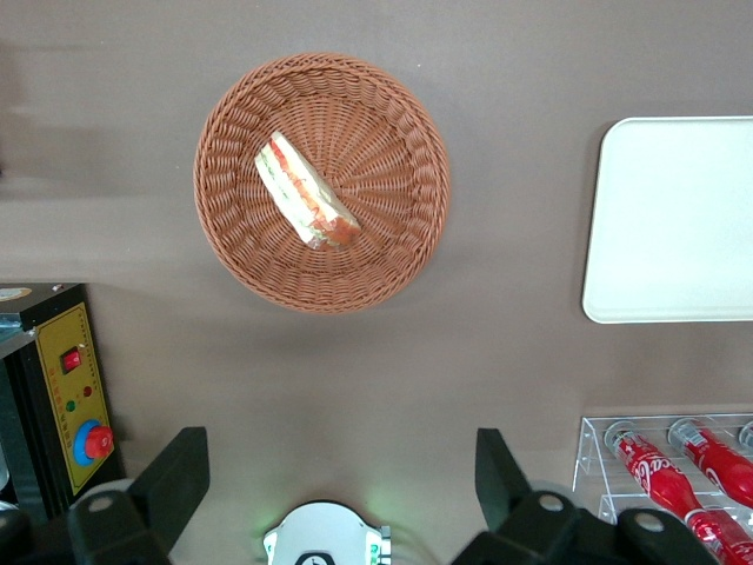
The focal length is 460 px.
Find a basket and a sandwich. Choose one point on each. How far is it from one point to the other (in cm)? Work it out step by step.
Basket: at (400, 141), depth ≈ 54.9 cm
Sandwich: at (304, 192), depth ≈ 47.8 cm
Gap across the image ≈ 12.9 cm
Depth gap = 54.9 − 47.8 = 7.1 cm
Distance = √(gap across the image² + depth gap²) = √(12.9² + 7.1²) = 14.7 cm
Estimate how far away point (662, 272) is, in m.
0.610
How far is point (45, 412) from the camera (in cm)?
53.2
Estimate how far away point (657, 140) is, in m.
0.559
